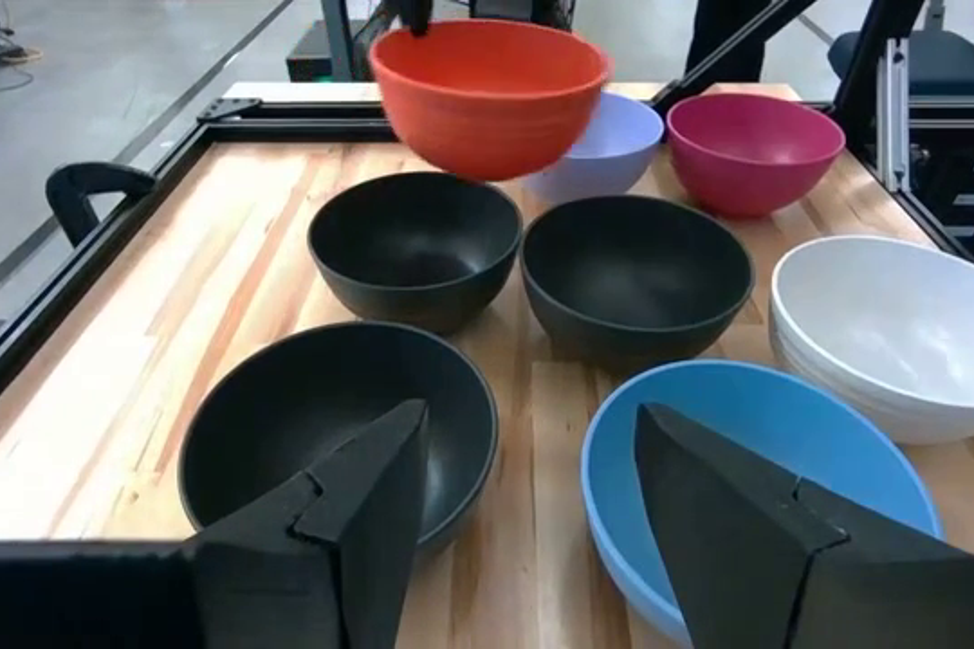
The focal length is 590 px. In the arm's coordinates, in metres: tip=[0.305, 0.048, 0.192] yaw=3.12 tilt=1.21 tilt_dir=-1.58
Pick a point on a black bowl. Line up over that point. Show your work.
Black bowl: at (415, 244)
Going straight down, the gripper lands: below the picture
Offset right in the picture ~ -0.075 m
Offset up in the picture ~ 0.338 m
Picture right, in the arm's axes = (cos(yaw), sin(yaw)) = (cos(3.12), sin(3.12)) = (-1.000, 0.022)
Picture up, in the arm's axes = (-sin(yaw), cos(yaw)) = (-0.022, -1.000)
Move = offset right * picture right + offset up * picture up = -0.075 * (-1.000, 0.022) + 0.338 * (-0.022, -1.000) = (0.068, -0.340) m
Goal = tip + move = (0.305, 0.048) + (0.068, -0.340) = (0.373, -0.292) m
Length of the move = sqrt(0.068**2 + (-0.340)**2) = 0.347 m
Lined up before moving (within 0.02 m)? 0.347 >= 0.02, so no
